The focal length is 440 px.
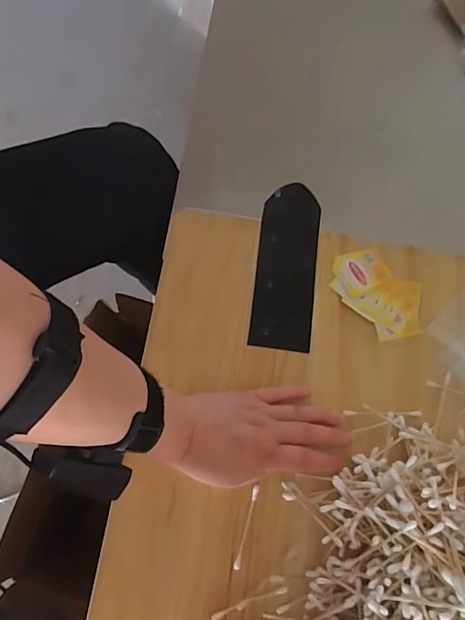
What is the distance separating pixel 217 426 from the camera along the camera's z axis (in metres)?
0.38

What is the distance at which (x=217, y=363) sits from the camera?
1.415 feet

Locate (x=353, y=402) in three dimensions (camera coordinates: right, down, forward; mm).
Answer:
(115, 89, 425)

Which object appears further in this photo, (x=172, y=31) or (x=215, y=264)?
(x=172, y=31)

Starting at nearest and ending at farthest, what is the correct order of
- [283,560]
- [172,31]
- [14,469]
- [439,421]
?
[283,560] < [439,421] < [14,469] < [172,31]

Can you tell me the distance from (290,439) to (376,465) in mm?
78

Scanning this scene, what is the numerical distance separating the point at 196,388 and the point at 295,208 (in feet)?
0.72

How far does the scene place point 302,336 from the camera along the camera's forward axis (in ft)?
1.45

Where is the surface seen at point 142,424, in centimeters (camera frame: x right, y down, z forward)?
(-6.3, 8.1, 30.3)

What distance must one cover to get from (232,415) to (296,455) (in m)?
0.06

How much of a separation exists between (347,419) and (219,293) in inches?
6.84

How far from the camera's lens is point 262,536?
1.269 ft

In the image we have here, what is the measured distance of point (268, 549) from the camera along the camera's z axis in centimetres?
38.2

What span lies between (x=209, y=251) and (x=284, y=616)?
1.124 feet

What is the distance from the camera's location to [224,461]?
364 millimetres

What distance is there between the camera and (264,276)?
1.513 ft

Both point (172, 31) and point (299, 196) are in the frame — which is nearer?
point (299, 196)

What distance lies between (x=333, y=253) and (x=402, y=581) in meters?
0.30

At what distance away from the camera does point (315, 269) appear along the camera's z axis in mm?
464

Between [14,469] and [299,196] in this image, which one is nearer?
[299,196]

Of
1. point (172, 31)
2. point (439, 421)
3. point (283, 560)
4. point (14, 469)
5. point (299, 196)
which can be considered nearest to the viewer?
point (283, 560)

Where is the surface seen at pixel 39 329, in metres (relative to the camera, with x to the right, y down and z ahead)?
(-0.094, 0.010, 0.210)

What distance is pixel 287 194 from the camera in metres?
0.49
